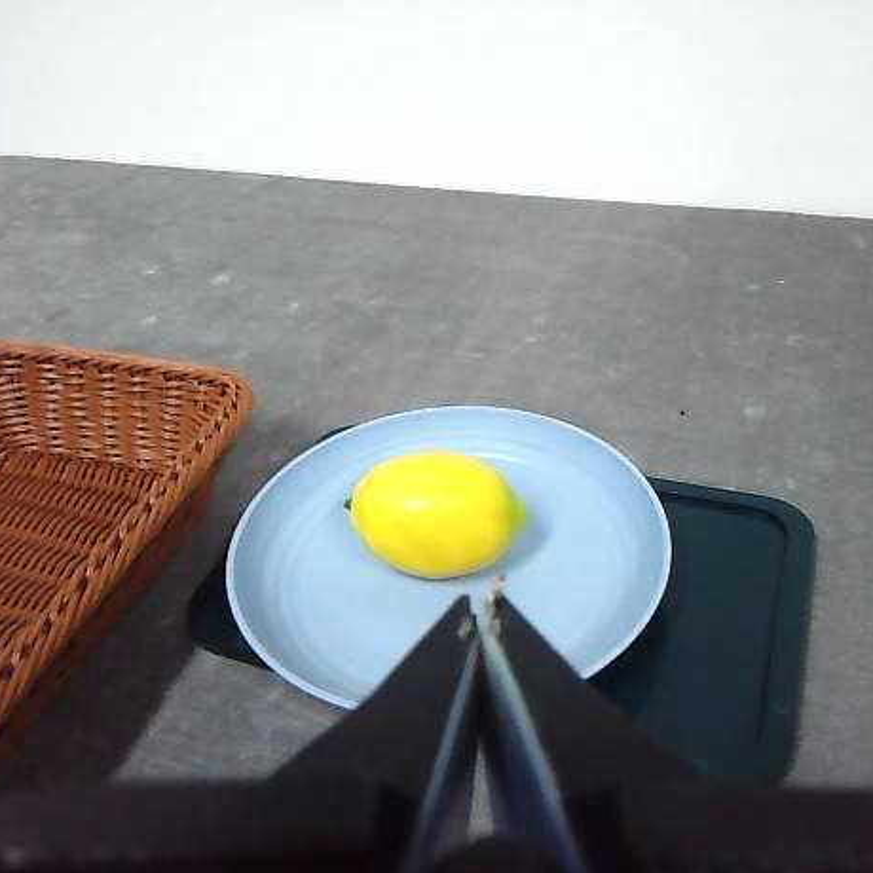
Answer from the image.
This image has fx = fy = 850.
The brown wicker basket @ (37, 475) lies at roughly 47 centimetres from the camera.
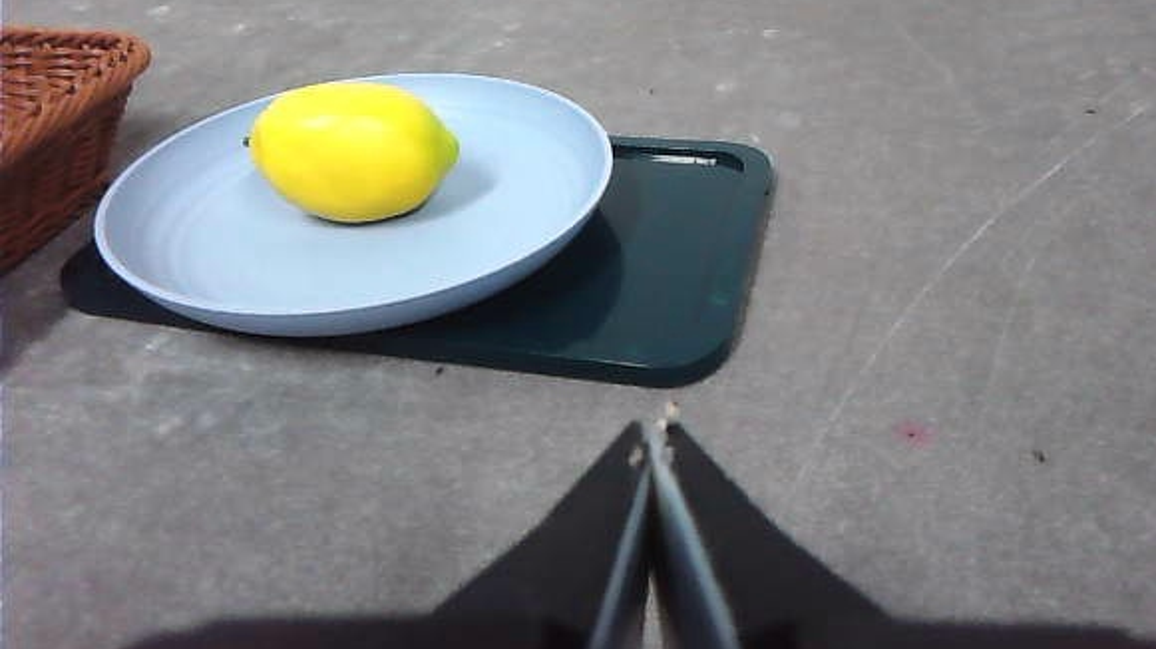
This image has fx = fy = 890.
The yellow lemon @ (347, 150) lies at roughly 34 centimetres from the camera.
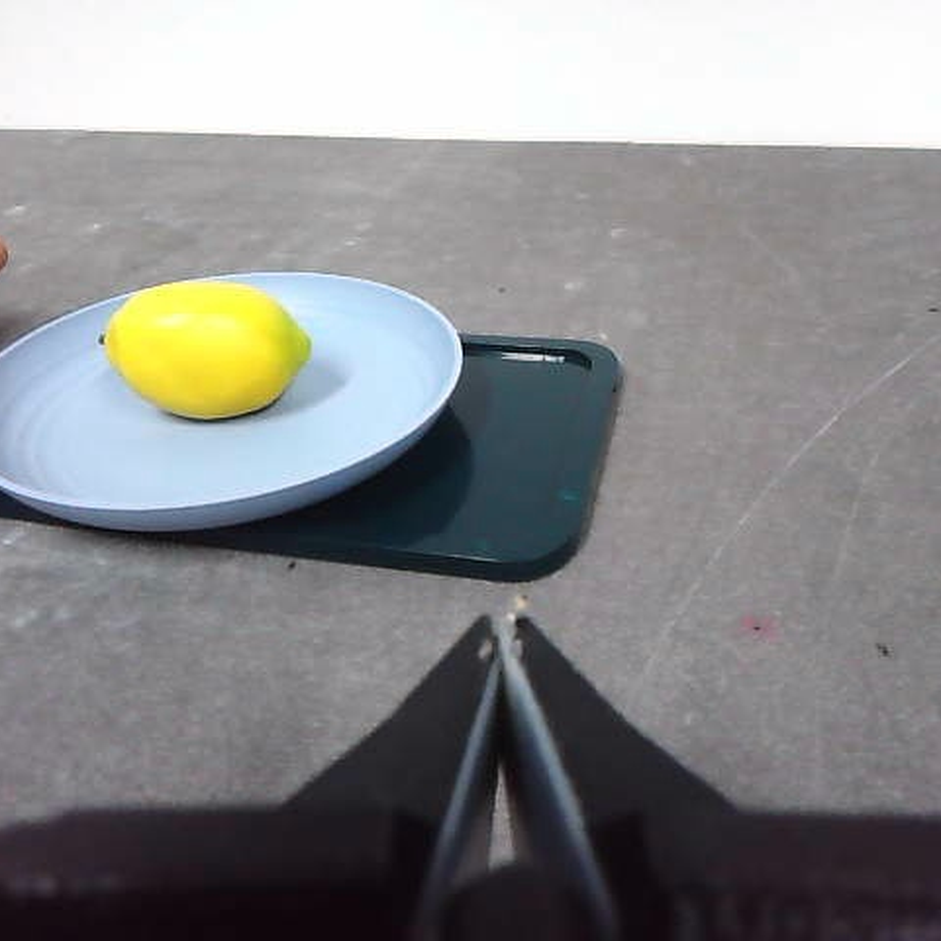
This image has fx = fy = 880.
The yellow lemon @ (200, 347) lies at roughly 34 centimetres from the camera.
